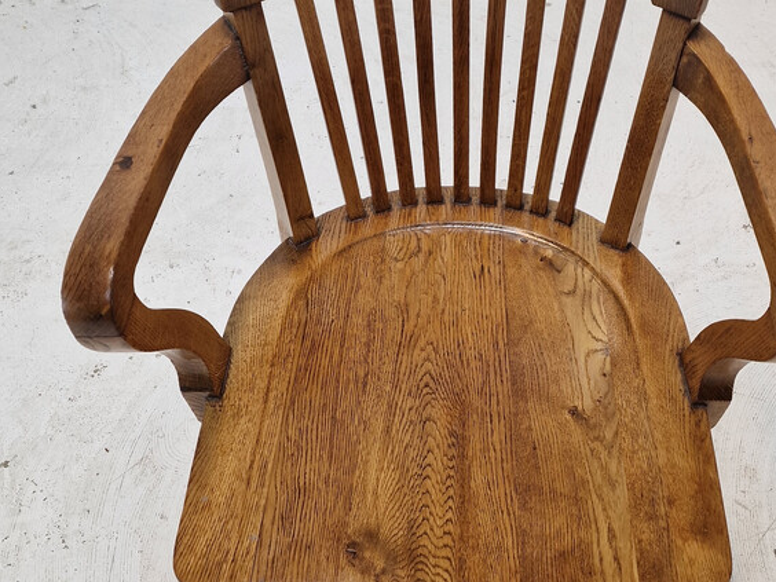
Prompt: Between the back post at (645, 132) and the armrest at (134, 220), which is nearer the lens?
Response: Closer: the armrest

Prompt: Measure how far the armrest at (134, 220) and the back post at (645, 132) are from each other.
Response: Around 0.51 m.

